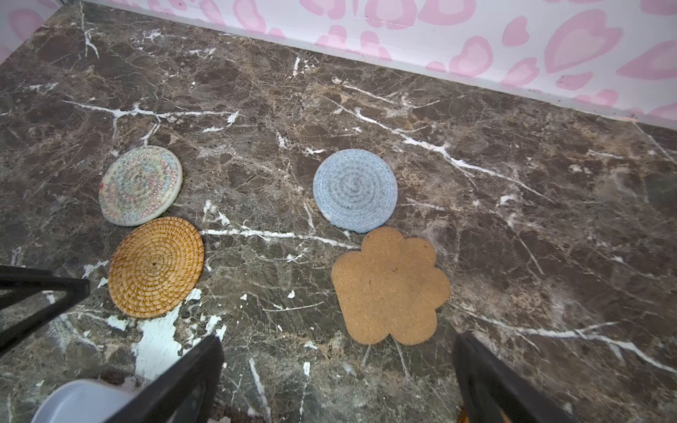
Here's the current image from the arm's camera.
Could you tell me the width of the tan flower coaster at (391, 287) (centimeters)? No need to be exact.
12
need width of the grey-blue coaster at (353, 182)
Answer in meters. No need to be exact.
0.11
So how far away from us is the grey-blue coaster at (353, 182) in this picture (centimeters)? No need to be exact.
30
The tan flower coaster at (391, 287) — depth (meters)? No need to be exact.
0.26
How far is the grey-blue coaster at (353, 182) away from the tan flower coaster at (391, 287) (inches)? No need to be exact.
5
